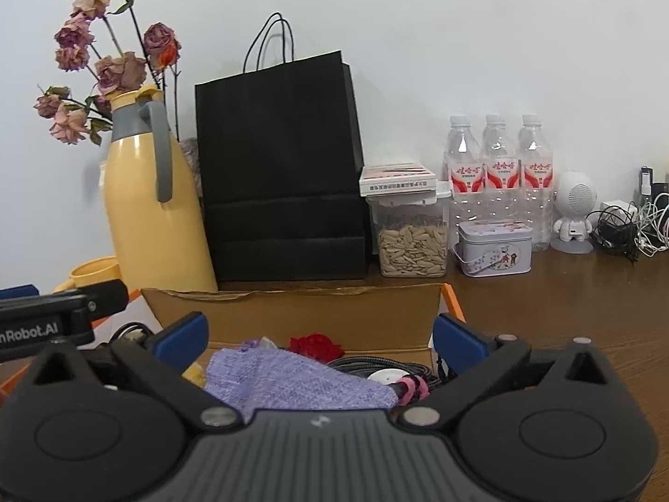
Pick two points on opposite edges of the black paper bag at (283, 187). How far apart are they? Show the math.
Real span ≈ 32.2 cm
Endpoints: (273, 66), (292, 279)
Apparent span = √((292 − 273)² + (279 − 66)²) = 214 px
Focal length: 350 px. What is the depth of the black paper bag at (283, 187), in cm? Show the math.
Distance = focal length × real span / apparent span = 350 × 32.2 / 214 = 52.7 cm
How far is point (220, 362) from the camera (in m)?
0.22
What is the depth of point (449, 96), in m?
0.51
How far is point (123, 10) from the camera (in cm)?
32.6
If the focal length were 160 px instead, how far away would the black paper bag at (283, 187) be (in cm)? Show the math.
Distance = focal length × real span / apparent span = 160 × 32.2 / 214 = 24.1 cm
